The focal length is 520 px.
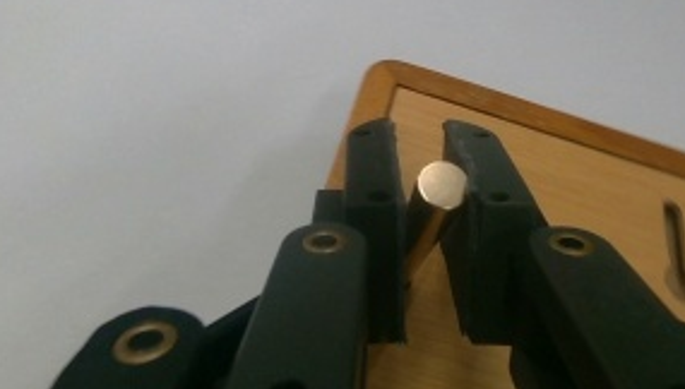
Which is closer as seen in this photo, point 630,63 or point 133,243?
point 133,243

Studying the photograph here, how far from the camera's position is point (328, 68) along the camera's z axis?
192mm

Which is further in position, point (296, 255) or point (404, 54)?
point (404, 54)

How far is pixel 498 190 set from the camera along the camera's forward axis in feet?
0.278

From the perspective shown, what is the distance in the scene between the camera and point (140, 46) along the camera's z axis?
0.636 feet

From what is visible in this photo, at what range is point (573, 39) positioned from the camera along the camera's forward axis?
204mm

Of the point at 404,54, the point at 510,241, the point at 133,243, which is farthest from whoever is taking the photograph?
the point at 404,54

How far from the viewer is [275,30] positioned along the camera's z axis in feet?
0.660

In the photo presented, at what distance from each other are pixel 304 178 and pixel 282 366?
0.377 feet

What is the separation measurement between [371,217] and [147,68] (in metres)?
0.137

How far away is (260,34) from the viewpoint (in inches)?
7.84

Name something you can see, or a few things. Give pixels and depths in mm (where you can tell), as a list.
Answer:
- small round wooden peg (441, 183): 91 mm
- board (618, 214)

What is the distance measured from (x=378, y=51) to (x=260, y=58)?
0.145ft

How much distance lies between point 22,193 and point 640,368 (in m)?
0.167

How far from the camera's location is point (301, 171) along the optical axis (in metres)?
0.169

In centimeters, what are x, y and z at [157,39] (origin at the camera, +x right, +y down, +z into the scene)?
(-6.8, -5.7, 19.6)

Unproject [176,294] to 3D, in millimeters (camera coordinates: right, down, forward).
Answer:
(-45, 27, 147)

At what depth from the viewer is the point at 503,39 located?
203mm
